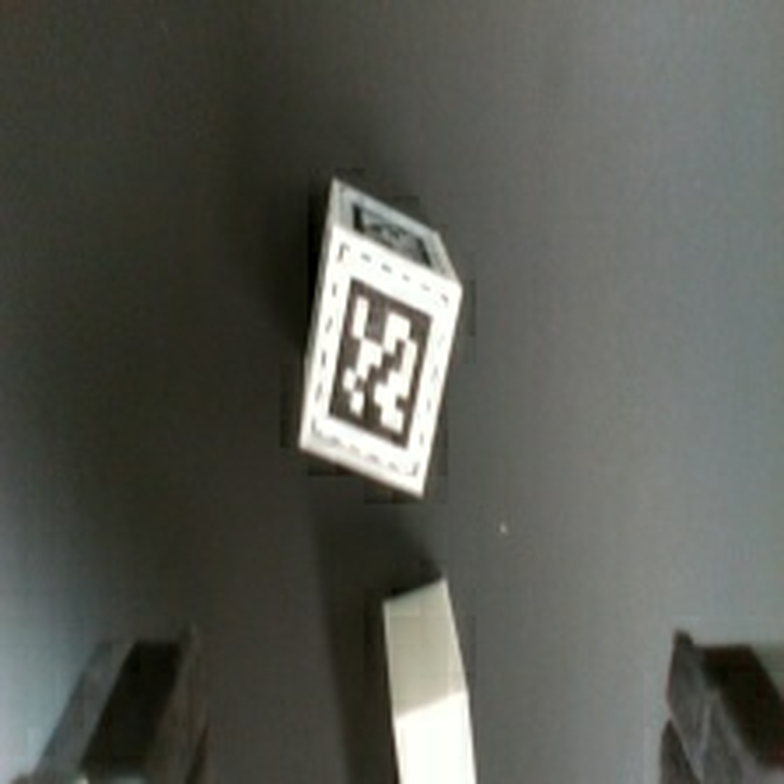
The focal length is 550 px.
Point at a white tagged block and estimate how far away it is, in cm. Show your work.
Pixel: (386, 295)
Edges: (314, 330), (449, 349)
Apparent span = √((449 - 314)² + (349 - 330)²) = 136 px
True span ≈ 3.1 cm
Depth = focal length × true span / apparent span = 550 × 3.1 / 136 = 12.5 cm
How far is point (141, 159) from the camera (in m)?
0.14
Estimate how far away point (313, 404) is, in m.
0.13
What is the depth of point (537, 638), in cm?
18.4
